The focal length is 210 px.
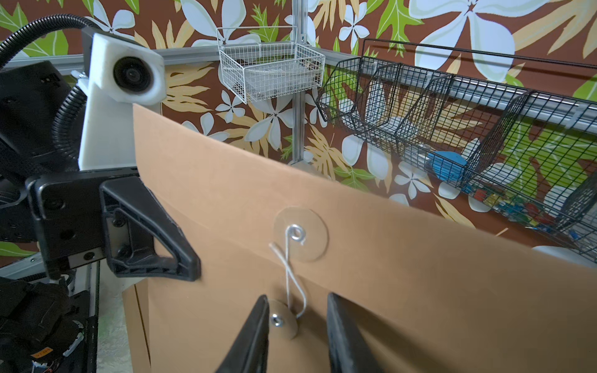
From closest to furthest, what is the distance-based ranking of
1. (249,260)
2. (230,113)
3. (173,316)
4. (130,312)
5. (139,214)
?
(249,260) < (139,214) < (173,316) < (130,312) < (230,113)

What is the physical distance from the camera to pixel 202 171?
0.099 meters

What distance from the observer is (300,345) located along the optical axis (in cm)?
10.0

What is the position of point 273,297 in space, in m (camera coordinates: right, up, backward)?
(-0.011, -0.050, -0.101)

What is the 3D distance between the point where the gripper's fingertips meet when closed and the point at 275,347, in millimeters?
33

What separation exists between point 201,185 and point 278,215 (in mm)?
44

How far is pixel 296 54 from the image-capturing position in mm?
705

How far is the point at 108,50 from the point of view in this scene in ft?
0.385

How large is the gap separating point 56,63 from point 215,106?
0.331m

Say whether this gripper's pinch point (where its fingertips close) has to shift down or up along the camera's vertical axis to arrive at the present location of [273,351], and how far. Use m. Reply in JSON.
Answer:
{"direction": "down", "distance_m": 0.030}

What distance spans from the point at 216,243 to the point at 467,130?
50.8cm

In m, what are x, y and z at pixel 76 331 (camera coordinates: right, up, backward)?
(-0.430, -0.264, -0.407)

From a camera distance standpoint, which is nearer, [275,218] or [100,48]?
[275,218]

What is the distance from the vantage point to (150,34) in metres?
0.490

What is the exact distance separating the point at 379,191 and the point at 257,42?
22.53 inches

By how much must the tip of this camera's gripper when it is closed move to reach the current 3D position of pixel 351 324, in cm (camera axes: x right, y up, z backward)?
(1.9, 0.5, 2.1)

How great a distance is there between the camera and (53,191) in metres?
0.118

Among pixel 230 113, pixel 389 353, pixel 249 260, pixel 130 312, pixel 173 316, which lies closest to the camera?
pixel 389 353

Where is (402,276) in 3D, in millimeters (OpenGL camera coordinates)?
(33, -27, -67)

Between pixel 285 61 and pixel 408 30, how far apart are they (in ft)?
1.242

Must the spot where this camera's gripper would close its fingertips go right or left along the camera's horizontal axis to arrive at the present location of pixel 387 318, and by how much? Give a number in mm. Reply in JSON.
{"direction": "right", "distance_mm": 31}

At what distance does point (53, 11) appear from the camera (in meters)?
0.394

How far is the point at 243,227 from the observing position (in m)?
0.099

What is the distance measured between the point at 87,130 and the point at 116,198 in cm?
4.8

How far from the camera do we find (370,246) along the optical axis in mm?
70

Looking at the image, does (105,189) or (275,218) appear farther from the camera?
(105,189)

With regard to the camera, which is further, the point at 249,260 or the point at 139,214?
the point at 139,214
